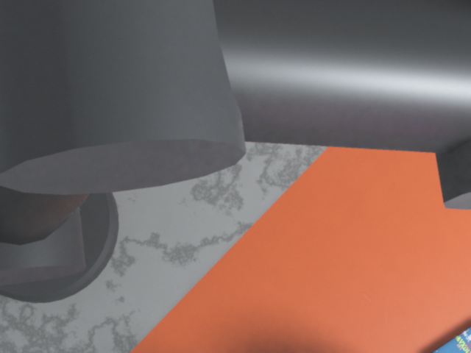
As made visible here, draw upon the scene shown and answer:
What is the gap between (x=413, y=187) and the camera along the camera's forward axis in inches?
36.20

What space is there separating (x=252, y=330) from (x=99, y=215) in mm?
163

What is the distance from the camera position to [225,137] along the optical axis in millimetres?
414

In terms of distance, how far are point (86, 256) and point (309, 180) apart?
0.20m

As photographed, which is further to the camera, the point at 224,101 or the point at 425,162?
the point at 425,162

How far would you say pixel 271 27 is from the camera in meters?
0.43

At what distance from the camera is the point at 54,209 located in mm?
614

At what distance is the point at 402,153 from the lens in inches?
36.42

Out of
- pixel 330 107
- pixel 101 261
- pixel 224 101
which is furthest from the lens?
pixel 101 261

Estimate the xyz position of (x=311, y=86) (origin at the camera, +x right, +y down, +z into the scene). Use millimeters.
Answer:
(32, -38, 443)

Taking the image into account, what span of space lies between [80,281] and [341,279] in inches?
8.71

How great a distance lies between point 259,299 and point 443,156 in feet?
1.37

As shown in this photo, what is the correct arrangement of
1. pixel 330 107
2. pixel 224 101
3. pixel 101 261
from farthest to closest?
pixel 101 261, pixel 330 107, pixel 224 101

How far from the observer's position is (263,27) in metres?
0.43

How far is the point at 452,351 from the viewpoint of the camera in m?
0.88

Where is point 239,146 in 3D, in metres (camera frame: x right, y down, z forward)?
(0.002, -0.012, 0.428)

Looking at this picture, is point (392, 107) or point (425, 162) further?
point (425, 162)

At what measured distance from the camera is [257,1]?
0.43 meters

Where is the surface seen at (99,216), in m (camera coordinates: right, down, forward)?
(-0.113, 0.034, 0.882)

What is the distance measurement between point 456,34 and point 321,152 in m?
0.46

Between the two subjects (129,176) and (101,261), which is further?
(101,261)

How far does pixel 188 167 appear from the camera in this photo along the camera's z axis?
17.83 inches

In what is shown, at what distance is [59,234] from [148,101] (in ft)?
1.24
